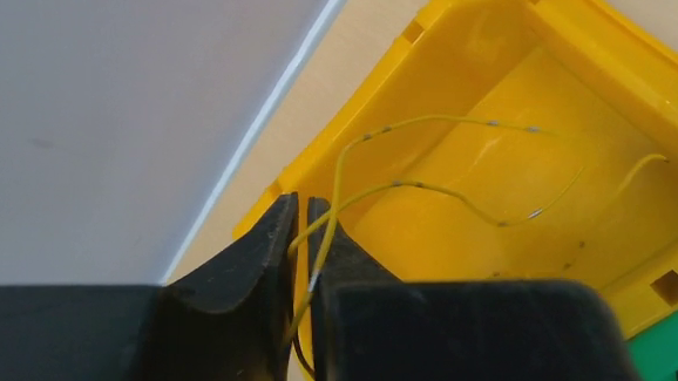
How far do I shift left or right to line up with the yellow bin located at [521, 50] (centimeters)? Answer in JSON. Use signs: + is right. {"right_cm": 9.8}
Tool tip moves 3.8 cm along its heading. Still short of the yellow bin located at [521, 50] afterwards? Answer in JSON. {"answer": true}
